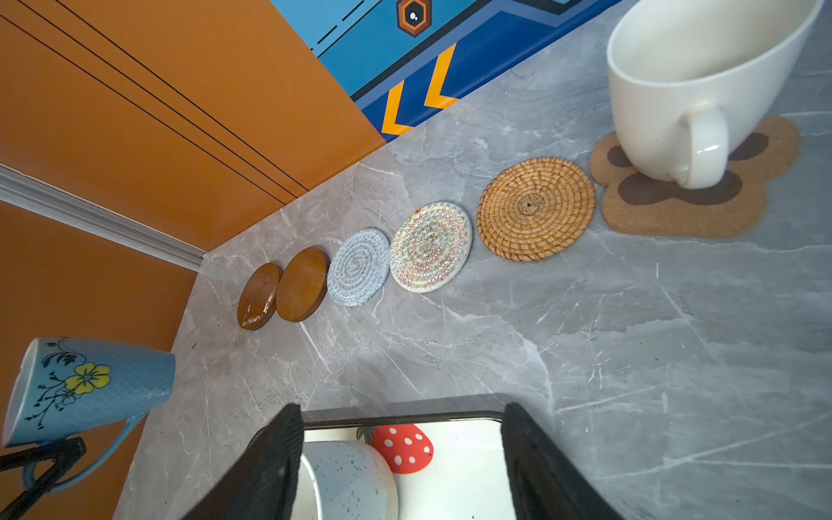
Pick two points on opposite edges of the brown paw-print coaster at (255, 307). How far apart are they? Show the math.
Actual span ≈ 10.9 cm
Opposite edges: (252, 330), (265, 263)
Span in the image = √((265 − 252)² + (330 − 263)²) = 68 px
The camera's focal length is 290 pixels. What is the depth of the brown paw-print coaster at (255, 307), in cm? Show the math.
Distance from the camera = focal length × actual span / span in the image = 290 × 10.9 / 68 = 46.5 cm
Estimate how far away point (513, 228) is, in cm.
28.4
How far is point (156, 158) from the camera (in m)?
0.526
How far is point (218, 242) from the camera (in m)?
0.748
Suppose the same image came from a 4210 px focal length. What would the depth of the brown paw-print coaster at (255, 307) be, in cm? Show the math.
Distance from the camera = focal length × actual span / span in the image = 4210 × 10.9 / 68 = 674.8 cm
